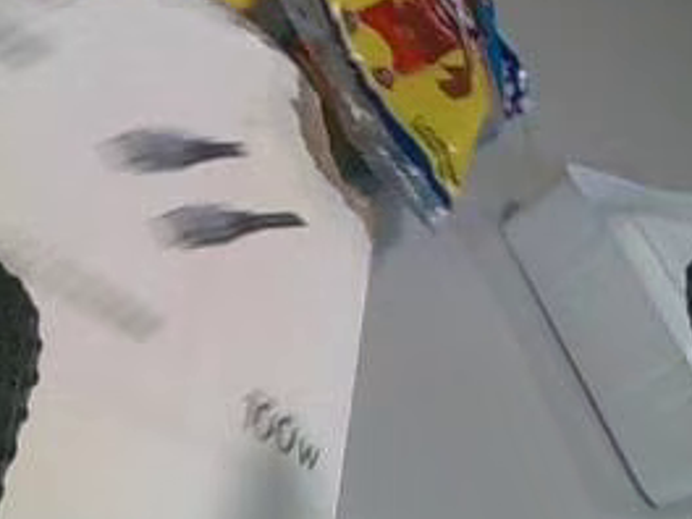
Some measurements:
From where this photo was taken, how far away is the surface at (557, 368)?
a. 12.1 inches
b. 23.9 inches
a
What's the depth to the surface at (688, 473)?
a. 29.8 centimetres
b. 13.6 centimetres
a
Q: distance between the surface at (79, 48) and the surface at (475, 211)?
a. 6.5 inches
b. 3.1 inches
a
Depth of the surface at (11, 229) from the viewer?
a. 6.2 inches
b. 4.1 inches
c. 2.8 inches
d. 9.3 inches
a
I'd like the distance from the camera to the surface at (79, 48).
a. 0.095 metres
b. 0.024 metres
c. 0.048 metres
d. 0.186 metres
d
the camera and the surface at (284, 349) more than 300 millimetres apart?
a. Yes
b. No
b
